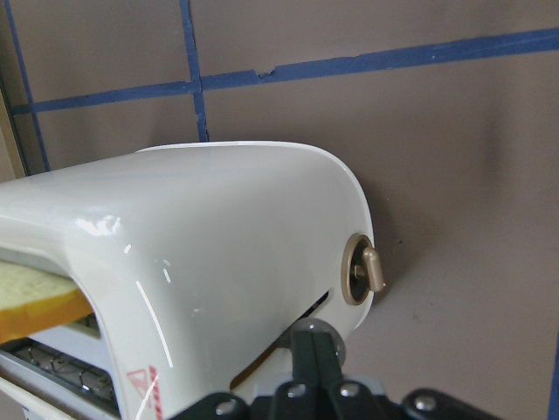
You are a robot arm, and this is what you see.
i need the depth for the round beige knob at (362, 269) 22 centimetres.
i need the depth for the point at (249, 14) 27 centimetres.
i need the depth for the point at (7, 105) 45 centimetres.
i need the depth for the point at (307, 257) 19 centimetres.
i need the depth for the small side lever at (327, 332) 16 centimetres.
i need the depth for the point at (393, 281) 26 centimetres.
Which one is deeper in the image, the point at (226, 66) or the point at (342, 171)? The point at (226, 66).
